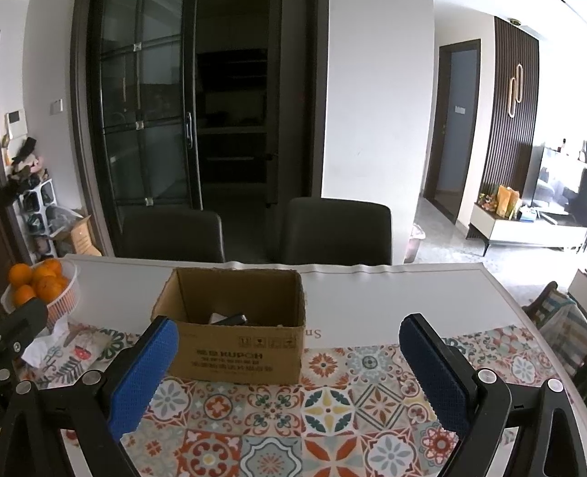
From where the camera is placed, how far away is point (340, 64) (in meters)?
1.234

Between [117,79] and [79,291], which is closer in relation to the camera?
[79,291]

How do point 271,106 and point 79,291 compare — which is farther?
point 271,106

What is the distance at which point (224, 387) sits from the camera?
0.439m

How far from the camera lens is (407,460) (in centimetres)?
30.9

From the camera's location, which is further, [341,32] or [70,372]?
[341,32]

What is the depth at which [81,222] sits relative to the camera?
4.970ft

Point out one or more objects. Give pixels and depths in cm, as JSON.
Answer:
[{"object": "patterned desk", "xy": [329, 453], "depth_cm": 33.5}, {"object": "cardboard box", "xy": [238, 349], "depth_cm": 39.3}]

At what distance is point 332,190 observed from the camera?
1.578m

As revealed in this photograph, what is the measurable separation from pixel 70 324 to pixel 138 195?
57.03 inches

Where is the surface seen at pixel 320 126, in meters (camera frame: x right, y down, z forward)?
(0.142, -0.589, 1.397)

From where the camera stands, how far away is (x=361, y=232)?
940mm

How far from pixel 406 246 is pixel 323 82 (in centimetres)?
114.9

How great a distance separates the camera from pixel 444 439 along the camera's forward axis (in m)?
0.331

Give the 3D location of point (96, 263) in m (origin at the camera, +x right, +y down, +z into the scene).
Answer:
(-0.635, 0.082, 0.744)

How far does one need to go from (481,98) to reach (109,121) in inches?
127.44

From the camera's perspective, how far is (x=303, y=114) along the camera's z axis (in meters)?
1.557

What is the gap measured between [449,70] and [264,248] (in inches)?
132.02
